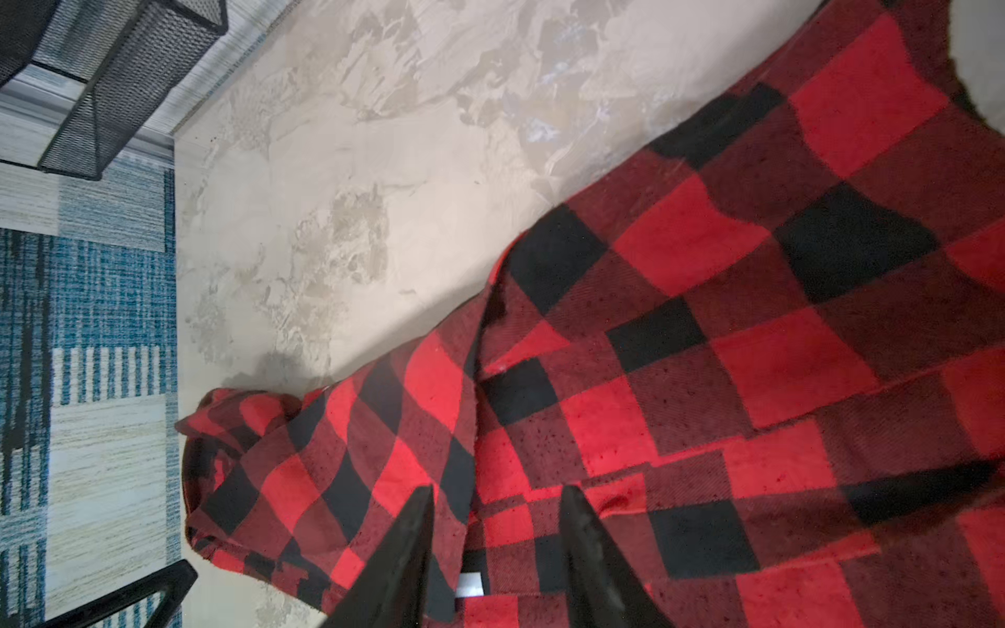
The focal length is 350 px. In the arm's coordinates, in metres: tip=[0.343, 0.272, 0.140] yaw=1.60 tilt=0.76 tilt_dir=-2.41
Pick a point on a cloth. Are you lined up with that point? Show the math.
Cloth: at (727, 349)
Where the gripper would land, going straight down: (597, 430)
Gap right in the picture ≈ 0.058 m
Gap up in the picture ≈ 0.038 m
Picture right, in the arm's axes = (cos(yaw), sin(yaw)) = (cos(1.60), sin(1.60)) = (-0.029, 1.000)
Picture up, in the arm's axes = (-sin(yaw), cos(yaw)) = (-1.000, -0.029)
Move = gap right × picture right + gap up × picture up = 0.058 × (-0.029, 1.000) + 0.038 × (-1.000, -0.029) = (-0.040, 0.057) m
Goal = tip + move = (0.343, 0.272) + (-0.040, 0.057) = (0.303, 0.329) m
Distance to move = √((-0.040)² + 0.057²) = 0.070 m
Lined up (within 0.02 m)? 0.070 ≥ 0.02, so no
